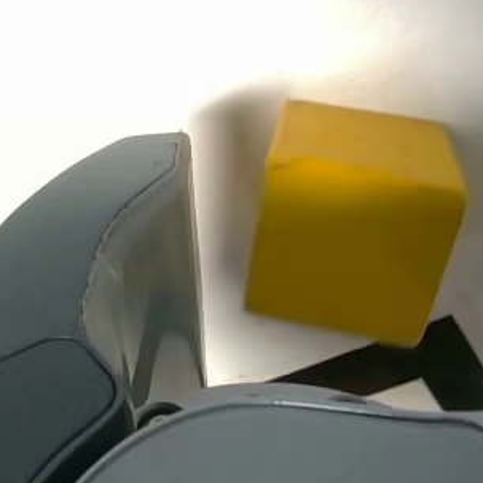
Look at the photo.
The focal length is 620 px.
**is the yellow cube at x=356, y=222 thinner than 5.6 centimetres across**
yep

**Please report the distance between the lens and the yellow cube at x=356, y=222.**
around 0.125 metres

